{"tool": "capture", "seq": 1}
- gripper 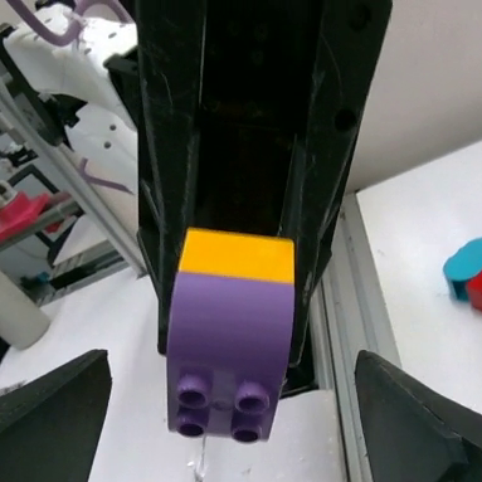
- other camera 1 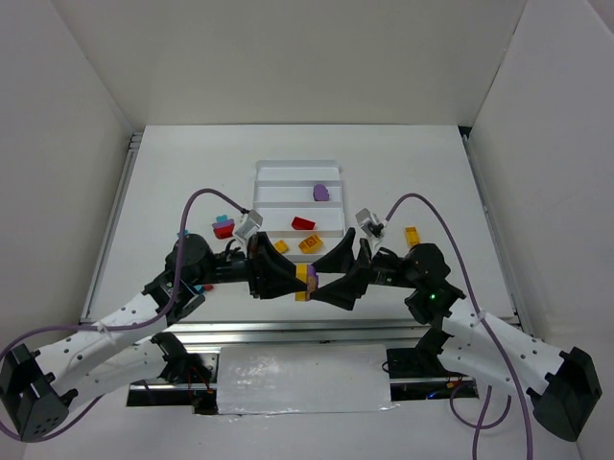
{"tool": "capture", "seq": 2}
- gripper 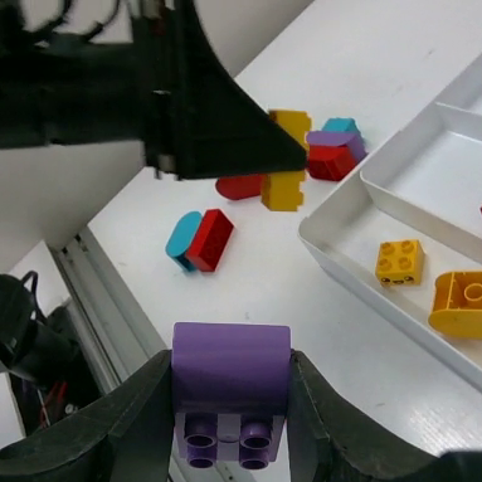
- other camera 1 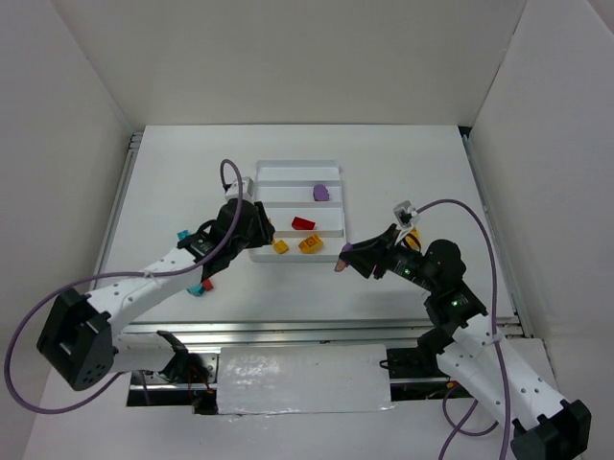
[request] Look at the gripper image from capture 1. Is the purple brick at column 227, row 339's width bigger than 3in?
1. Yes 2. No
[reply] 2. No
